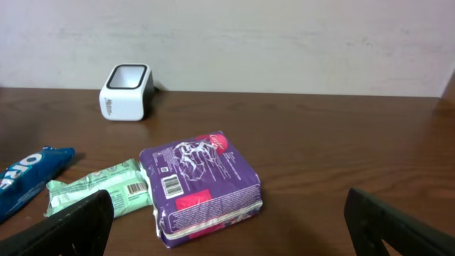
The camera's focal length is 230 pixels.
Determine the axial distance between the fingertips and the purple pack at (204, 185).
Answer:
12.1 cm
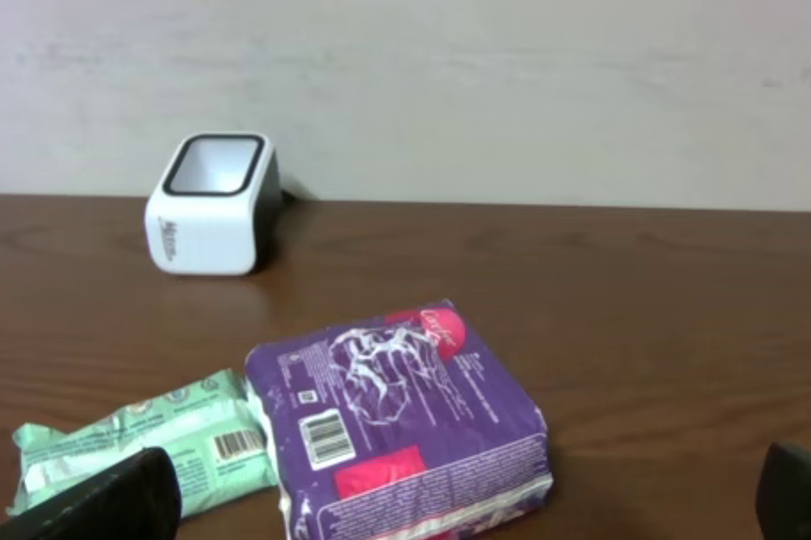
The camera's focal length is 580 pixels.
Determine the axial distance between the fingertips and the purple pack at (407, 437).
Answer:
12.0 cm
